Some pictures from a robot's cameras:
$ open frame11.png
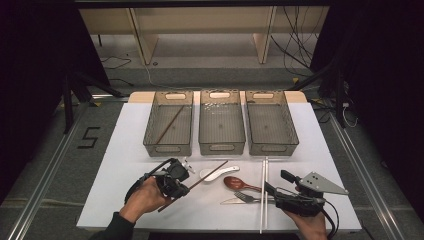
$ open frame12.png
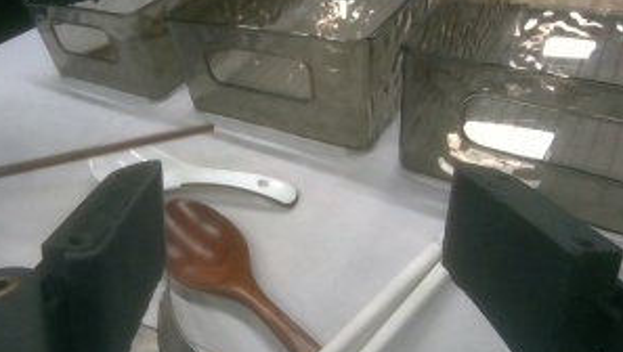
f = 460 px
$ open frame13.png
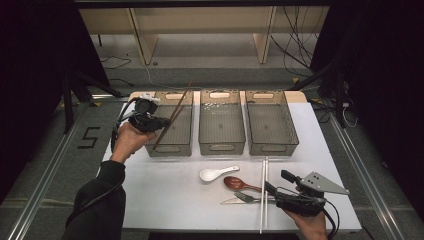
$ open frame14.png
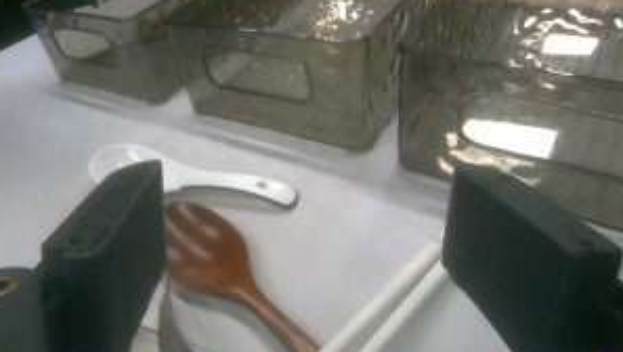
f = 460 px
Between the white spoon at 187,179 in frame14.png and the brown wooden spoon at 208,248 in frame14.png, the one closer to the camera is the brown wooden spoon.
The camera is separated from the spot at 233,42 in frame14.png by 28.0 cm.
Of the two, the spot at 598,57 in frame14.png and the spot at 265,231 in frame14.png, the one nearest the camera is the spot at 265,231 in frame14.png.
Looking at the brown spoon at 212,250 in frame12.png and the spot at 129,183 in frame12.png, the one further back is the brown spoon at 212,250 in frame12.png.
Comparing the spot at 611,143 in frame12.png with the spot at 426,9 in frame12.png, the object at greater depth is the spot at 426,9 in frame12.png.
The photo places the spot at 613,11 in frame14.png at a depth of 39.5 cm.
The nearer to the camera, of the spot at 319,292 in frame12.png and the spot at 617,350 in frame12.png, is the spot at 617,350 in frame12.png.
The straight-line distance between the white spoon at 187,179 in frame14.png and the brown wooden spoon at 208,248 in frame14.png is 6.5 cm.
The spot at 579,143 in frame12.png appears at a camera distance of 24.4 cm.
